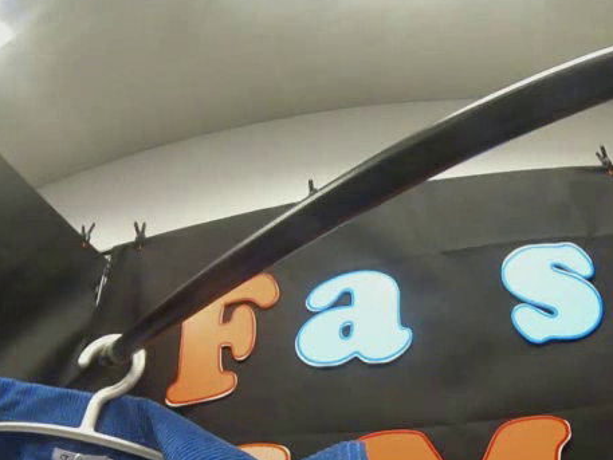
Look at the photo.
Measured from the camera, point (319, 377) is 30.9 inches away.
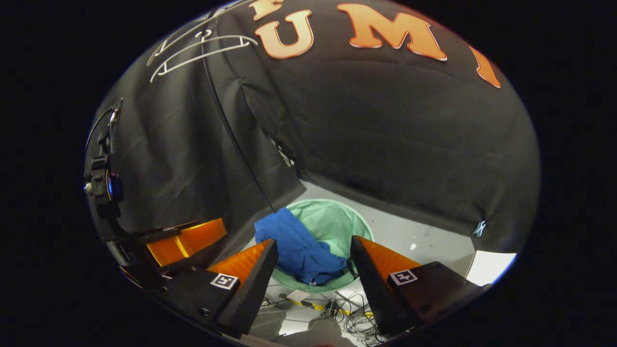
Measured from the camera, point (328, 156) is 34.5 inches away.
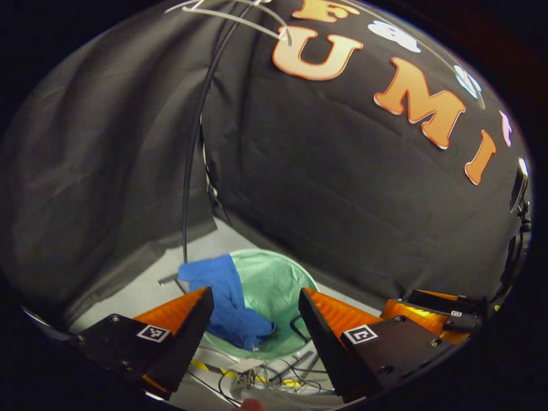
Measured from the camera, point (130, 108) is 15.0 inches away.
